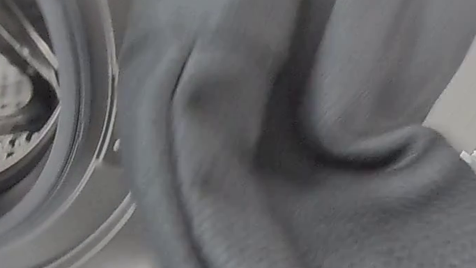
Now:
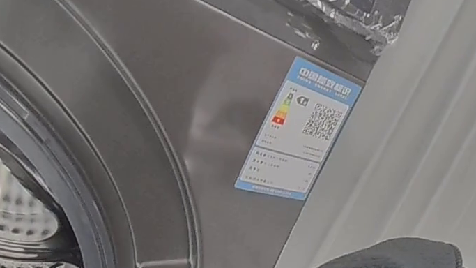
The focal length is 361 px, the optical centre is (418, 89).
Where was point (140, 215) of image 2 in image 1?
[119, 5]
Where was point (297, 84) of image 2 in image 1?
out of view
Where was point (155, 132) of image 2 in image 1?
out of view
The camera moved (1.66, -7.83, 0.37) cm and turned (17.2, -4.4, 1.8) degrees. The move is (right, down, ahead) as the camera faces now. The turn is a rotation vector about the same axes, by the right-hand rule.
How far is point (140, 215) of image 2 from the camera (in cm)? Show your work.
Match in image 1: (119, 5)
Lens distortion: too large to triangulate
Depth ≈ 21.2 cm
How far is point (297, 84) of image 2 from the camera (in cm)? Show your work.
Match in image 1: out of view, so can't triangulate
Depth ≈ 25.6 cm
